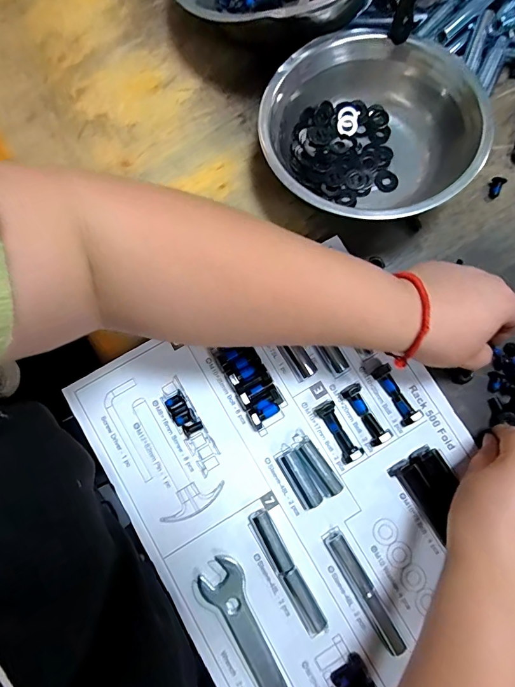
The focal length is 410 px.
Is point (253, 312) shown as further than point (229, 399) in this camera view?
No

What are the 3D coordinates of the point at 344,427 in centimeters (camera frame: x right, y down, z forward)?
(7.3, 7.0, 34.7)

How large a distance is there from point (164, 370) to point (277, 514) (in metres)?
0.154

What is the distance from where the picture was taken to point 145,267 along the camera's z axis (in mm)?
229

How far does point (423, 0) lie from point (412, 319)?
0.399 meters

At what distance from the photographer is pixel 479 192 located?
401 millimetres

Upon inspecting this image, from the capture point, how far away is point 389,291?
269 mm

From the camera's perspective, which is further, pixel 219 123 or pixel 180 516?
pixel 219 123

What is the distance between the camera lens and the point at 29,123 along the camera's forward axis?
1.326 feet

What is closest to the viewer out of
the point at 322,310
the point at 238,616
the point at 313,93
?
the point at 322,310

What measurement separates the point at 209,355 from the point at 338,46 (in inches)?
11.67

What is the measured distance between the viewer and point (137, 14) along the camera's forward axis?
0.431 meters

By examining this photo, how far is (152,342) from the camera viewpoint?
0.362 meters

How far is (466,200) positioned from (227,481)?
344mm

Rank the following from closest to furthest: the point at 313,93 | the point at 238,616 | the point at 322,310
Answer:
the point at 322,310, the point at 238,616, the point at 313,93

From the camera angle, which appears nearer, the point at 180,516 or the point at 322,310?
the point at 322,310

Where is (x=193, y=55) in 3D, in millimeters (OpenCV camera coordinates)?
(-65, -293, 420)

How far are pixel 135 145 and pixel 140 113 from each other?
34mm

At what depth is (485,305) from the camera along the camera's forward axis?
11.38 inches

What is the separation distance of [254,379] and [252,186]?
0.189 meters

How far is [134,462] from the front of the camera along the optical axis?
0.346m

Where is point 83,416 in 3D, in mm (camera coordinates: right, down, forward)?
(-149, 63, 354)

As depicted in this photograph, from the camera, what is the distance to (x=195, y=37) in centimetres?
42.2
